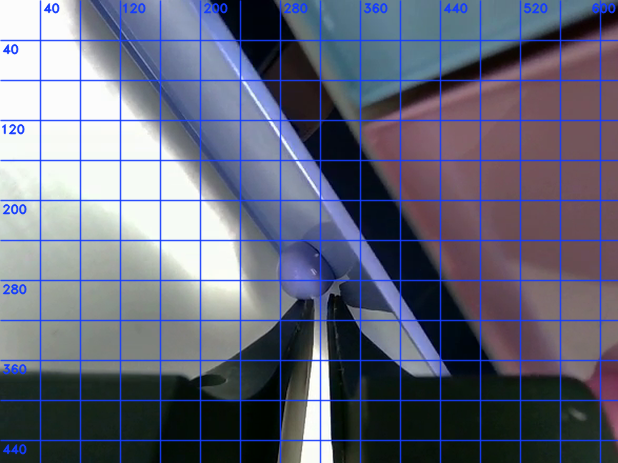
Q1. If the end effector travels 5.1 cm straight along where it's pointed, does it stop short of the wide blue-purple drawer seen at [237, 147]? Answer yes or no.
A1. no

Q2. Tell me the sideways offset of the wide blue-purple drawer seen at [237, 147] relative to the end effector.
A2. left 2.4 cm

